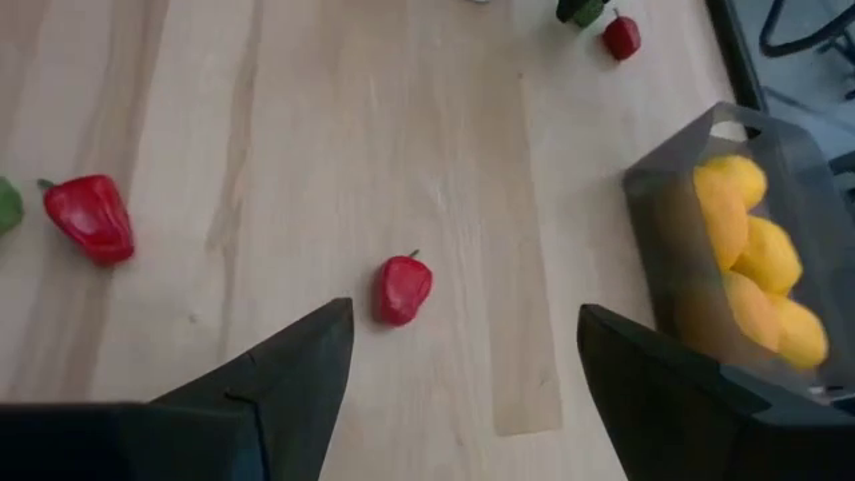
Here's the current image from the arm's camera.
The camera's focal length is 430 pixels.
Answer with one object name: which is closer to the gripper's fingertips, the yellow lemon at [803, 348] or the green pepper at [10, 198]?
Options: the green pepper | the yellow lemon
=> the green pepper
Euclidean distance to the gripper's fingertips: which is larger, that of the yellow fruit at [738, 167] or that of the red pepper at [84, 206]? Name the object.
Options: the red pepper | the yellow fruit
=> the yellow fruit
